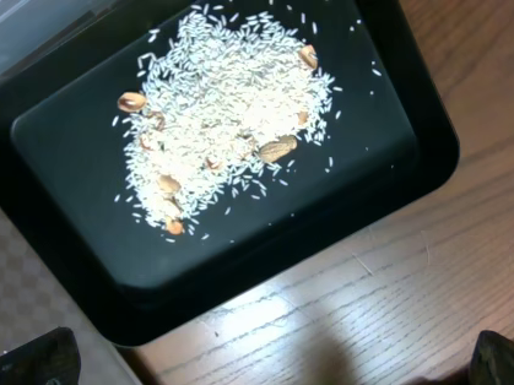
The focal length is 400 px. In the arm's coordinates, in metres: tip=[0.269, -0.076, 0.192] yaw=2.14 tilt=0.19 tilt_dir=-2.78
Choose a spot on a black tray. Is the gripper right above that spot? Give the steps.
Black tray: at (41, 145)
Where the gripper would land: (260, 200)
Gap right in the picture ≈ -0.154 m
Gap up in the picture ≈ 0.039 m
Picture right, in the arm's axes = (cos(yaw), sin(yaw)) = (cos(2.14), sin(2.14)) = (-0.539, 0.842)
Picture up, in the arm's axes = (-sin(yaw), cos(yaw)) = (-0.842, -0.539)
Move = gap right × picture right + gap up × picture up = -0.154 × (-0.539, 0.842) + 0.039 × (-0.842, -0.539) = (0.050, -0.151) m
Goal = tip + move = (0.269, -0.076) + (0.050, -0.151) = (0.319, -0.227) m
Distance to move = √(0.050² + (-0.151)²) = 0.159 m
Lined up (within 0.02 m)? 0.159 ≥ 0.02, so no
